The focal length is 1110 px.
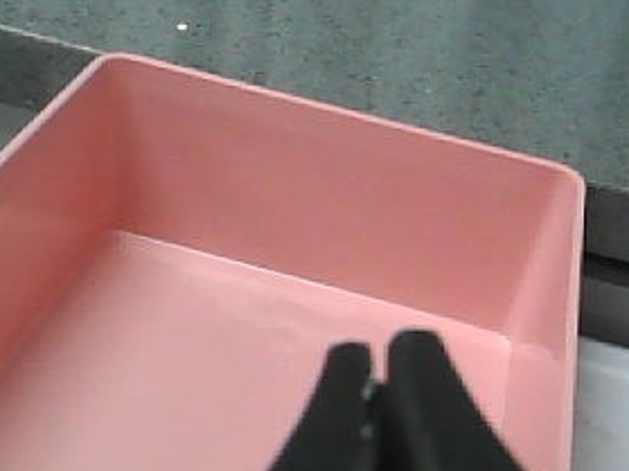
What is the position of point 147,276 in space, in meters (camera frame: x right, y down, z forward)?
(-0.082, 0.019, 0.560)

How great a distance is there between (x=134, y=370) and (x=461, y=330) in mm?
165

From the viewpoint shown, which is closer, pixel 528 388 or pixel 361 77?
pixel 528 388

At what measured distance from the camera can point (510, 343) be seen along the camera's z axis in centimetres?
56.0

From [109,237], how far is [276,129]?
11.0cm

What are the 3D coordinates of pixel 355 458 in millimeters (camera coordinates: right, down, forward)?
(3, 17, 90)

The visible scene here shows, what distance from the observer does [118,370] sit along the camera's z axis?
1.657 feet

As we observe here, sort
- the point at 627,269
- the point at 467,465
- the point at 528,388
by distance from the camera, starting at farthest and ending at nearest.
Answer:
the point at 627,269, the point at 528,388, the point at 467,465

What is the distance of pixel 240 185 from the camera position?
554mm

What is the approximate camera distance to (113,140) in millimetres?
549

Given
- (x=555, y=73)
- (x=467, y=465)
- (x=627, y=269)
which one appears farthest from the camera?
(x=555, y=73)

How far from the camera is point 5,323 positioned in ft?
1.592

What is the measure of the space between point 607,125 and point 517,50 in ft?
0.285

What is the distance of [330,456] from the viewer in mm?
90

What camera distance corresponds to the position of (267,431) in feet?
1.606

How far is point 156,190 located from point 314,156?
0.087m

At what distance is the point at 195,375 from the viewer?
0.510 m

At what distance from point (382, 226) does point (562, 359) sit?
151 mm

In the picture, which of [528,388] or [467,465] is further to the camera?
[528,388]

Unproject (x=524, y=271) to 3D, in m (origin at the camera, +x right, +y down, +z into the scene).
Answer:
(0.103, 0.018, 0.543)

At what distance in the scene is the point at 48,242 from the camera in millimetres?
511

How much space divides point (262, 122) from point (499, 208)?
0.396 ft

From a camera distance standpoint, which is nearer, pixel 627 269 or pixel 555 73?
pixel 627 269
